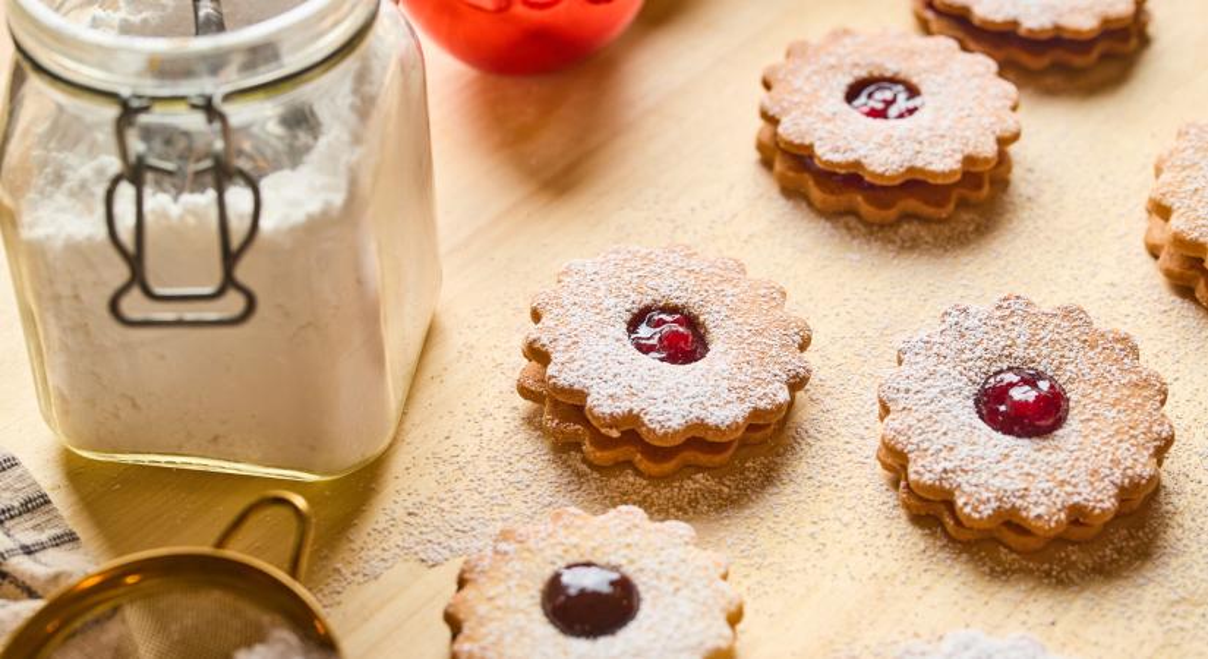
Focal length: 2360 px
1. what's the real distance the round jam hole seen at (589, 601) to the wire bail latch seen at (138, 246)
114 mm
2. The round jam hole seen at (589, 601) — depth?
477 mm
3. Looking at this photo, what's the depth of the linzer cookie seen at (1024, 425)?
514 mm
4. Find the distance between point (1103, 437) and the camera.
513 mm
